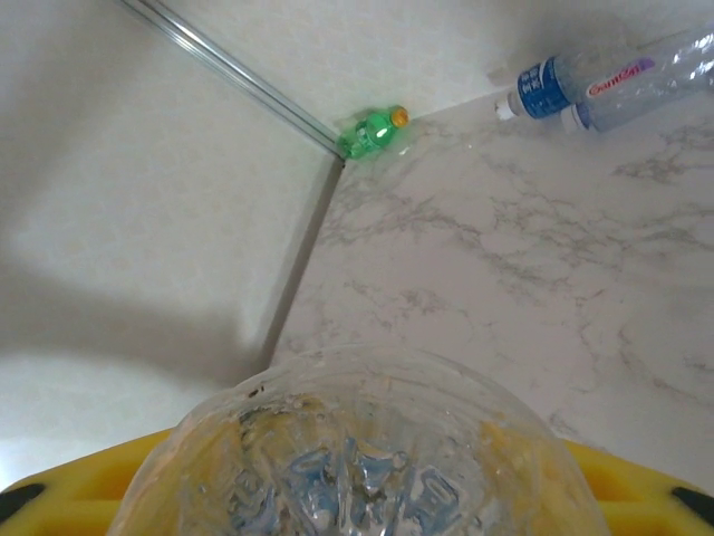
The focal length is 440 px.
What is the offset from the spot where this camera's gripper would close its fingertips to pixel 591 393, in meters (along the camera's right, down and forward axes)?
(0.217, 0.077, 0.311)

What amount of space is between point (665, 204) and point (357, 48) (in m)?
0.478

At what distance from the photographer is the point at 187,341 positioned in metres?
0.816

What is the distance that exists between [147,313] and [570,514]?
0.814 m

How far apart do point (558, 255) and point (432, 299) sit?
0.175m

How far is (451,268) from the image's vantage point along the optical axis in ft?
1.949

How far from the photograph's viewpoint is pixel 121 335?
74.2cm

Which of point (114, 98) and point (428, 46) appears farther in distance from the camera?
point (114, 98)

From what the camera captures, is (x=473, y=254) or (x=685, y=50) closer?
(x=685, y=50)

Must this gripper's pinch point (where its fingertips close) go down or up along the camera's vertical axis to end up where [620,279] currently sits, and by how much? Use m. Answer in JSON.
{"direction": "up", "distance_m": 0.028}

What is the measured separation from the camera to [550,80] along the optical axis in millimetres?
518

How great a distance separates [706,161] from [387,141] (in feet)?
1.675

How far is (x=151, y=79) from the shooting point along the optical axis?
75.2 centimetres

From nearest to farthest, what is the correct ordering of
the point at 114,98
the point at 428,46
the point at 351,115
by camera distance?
the point at 428,46, the point at 114,98, the point at 351,115

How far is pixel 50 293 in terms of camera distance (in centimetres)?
67.5

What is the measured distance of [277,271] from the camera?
92.5 centimetres

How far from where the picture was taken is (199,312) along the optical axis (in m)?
0.827

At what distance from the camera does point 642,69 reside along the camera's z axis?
43.4 centimetres

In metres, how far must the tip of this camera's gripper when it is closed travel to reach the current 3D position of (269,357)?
0.833

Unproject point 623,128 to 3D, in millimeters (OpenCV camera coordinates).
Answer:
(297, -159, 485)

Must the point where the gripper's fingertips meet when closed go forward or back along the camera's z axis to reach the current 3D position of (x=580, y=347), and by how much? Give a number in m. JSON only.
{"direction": "forward", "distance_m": 0.334}

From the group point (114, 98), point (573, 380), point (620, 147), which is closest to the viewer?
point (573, 380)

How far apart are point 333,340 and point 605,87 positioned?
50.6 centimetres

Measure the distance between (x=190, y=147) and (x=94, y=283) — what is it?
0.289m

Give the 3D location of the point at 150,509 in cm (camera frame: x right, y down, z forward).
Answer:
(-2.8, 3.2, 5.8)

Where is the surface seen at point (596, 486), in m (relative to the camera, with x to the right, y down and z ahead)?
(0.036, 0.032, 0.065)
